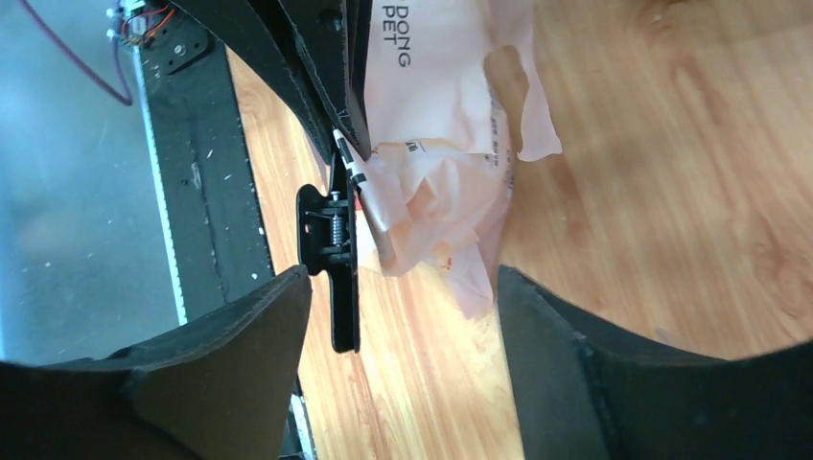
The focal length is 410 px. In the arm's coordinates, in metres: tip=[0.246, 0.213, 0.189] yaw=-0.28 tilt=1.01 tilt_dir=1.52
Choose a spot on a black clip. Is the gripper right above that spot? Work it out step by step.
Black clip: at (326, 222)
Spot straight below the gripper: (475, 270)
Error right in the image ≈ -0.023 m
Error up in the image ≈ 0.021 m
Image right, in the arm's axes = (cos(yaw), sin(yaw)) = (cos(-0.28), sin(-0.28)) = (0.961, -0.276)
Image up, in the arm's axes = (-sin(yaw), cos(yaw)) = (0.276, 0.961)
Move = error right × image right + error up × image up = -0.023 × (0.961, -0.276) + 0.021 × (0.276, 0.961) = (-0.016, 0.027) m
New position = tip + move = (0.246, 0.213) + (-0.016, 0.027) = (0.230, 0.240) m
Length of the move = √((-0.016)² + 0.027²) = 0.031 m
Lined up (within 0.02 m)? 0.031 ≥ 0.02, so no
